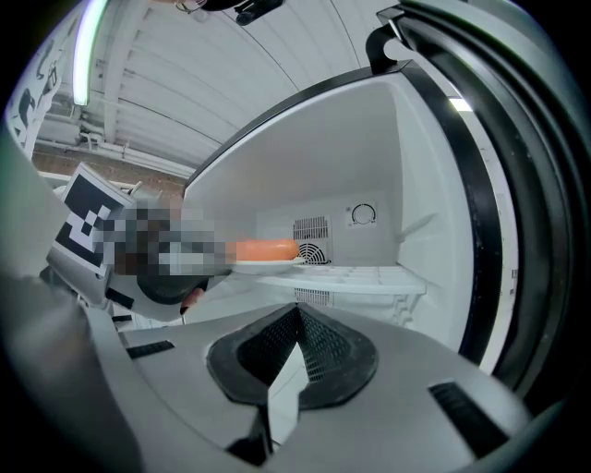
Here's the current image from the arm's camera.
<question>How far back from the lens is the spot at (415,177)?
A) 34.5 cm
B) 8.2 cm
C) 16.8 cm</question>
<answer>B</answer>
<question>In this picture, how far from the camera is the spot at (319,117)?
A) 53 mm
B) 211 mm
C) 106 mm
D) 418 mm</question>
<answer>C</answer>
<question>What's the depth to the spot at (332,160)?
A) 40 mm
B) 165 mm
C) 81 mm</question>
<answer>B</answer>
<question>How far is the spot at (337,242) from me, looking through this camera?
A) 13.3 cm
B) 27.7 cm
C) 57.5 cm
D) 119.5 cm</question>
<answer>B</answer>
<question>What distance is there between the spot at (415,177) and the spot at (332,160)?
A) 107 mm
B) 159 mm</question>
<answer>A</answer>
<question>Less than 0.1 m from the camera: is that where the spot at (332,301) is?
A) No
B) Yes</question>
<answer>A</answer>
